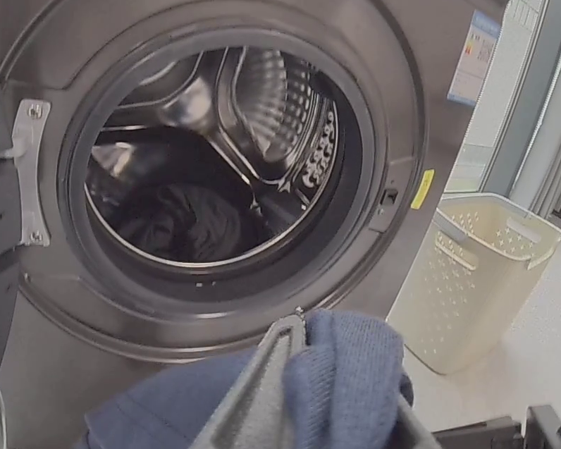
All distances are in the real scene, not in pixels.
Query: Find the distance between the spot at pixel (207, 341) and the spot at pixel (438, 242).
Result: 20.9 inches
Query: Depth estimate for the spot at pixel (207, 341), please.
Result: 17.9 inches
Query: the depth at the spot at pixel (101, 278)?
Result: 13.6 inches
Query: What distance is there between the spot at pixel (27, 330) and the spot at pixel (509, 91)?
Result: 85.4 inches
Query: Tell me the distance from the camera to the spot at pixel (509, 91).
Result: 66.0 inches
